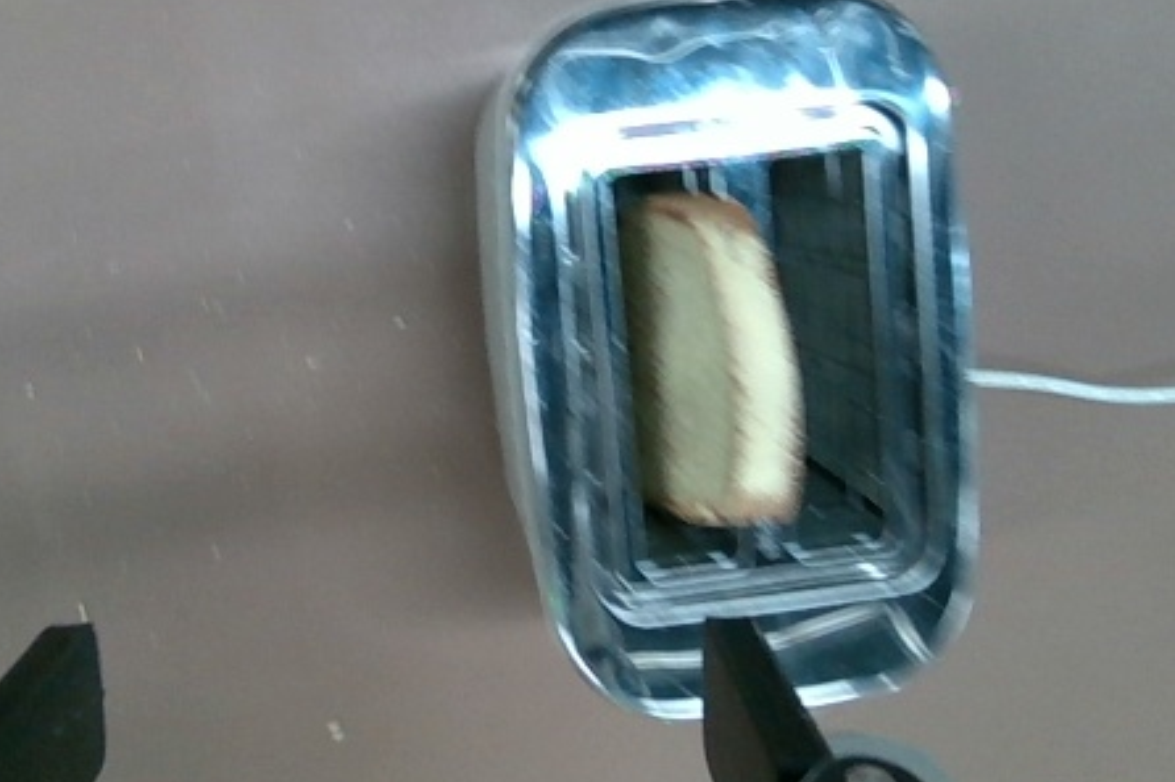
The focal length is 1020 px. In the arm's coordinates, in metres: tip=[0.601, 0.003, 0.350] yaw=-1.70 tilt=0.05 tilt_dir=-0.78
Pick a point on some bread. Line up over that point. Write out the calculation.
Bread: at (717, 388)
Where the gripper would land: (421, 333)
Gap right in the picture ≈ 0.096 m
Gap up in the picture ≈ 0.007 m, after correcting for the viewing angle (in raw pixels, the point is below the landing spot)
Picture right, in the arm's axes = (cos(yaw), sin(yaw)) = (cos(-1.70), sin(-1.70)) = (-0.129, -0.992)
Picture up, in the arm's axes = (-sin(yaw), cos(yaw)) = (0.992, -0.129)
Move = gap right * picture right + gap up * picture up = 0.096 * (-0.129, -0.992) + 0.007 * (0.992, -0.129) = (-0.005, -0.096) m
New position = tip + move = (0.601, 0.003) + (-0.005, -0.096) = (0.596, -0.093) m
Length of the move = sqrt((-0.005)^2 + (-0.096)^2) = 0.096 m
Lined up before the move (within 0.02 m)? 0.096 >= 0.02, so no
